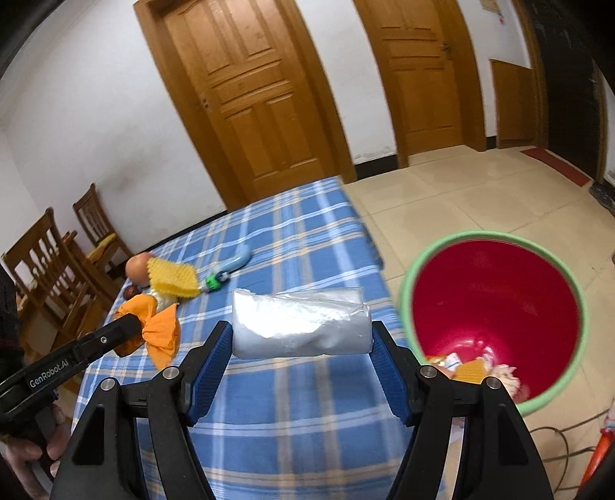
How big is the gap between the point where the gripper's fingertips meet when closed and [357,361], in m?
0.086

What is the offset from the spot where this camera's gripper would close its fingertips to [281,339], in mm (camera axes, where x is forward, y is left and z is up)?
(-24, 11, 1)

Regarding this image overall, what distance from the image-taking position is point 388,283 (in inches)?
35.63

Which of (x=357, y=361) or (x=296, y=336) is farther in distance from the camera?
(x=357, y=361)

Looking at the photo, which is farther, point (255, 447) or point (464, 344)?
point (464, 344)

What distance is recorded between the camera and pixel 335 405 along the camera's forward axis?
0.536ft

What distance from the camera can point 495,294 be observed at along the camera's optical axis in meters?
0.283

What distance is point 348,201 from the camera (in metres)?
0.375

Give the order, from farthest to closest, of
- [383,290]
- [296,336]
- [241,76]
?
[241,76] > [383,290] > [296,336]

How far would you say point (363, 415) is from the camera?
0.150 metres

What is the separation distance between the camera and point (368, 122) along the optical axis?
4.443 feet

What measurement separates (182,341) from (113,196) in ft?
6.171

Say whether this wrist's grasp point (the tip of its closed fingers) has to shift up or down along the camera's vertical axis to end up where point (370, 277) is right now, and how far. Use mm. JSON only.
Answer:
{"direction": "up", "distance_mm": 22}

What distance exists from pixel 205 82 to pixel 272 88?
0.497m

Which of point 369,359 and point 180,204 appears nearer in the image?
point 369,359

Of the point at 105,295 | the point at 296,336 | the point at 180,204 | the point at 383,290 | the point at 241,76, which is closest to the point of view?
the point at 296,336

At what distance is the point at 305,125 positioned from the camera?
1.529m

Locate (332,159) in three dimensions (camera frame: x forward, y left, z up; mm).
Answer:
(1709, -231, 804)

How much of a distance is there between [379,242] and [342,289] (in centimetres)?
104.1

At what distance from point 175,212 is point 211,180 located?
40.1 cm

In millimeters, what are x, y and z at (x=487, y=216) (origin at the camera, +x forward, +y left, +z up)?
(958, -980, 249)

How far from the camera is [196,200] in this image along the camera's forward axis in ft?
5.203

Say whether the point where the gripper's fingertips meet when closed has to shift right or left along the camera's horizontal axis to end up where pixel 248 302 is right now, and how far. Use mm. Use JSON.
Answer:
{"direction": "left", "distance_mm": 28}

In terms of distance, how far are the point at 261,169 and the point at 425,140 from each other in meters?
1.404

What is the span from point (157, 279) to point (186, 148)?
1.431 m

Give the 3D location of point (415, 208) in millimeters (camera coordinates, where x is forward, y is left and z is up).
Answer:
(1195, -631, 307)

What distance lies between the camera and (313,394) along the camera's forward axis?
17.6cm
